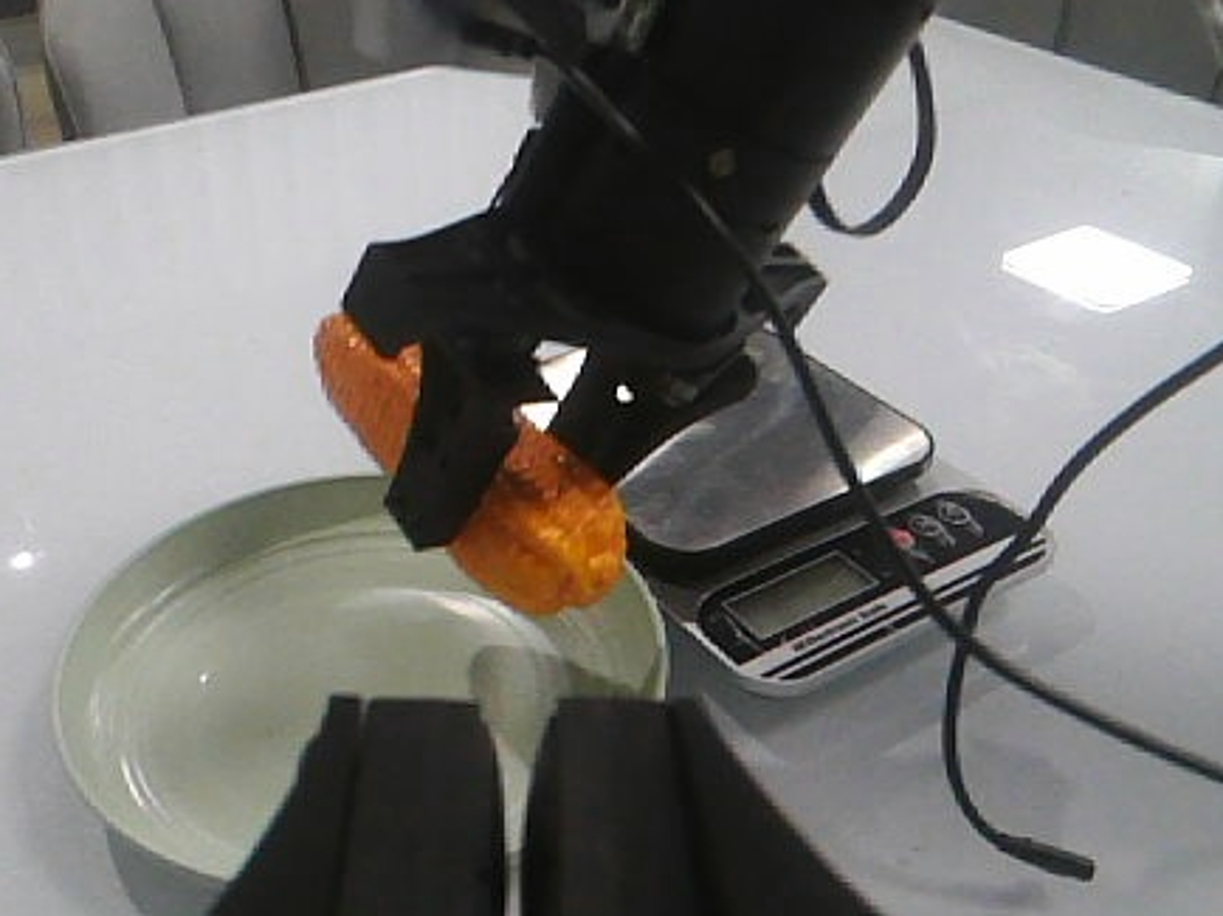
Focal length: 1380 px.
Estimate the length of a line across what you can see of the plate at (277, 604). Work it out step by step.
Physical size ≈ 19.5 cm
Edge pixels: (55, 710), (657, 623)
Size in the image = √((657 - 55)² + (710 - 623)²) = 608 px
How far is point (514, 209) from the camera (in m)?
0.330
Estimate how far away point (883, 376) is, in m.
0.650
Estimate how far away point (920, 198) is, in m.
0.812
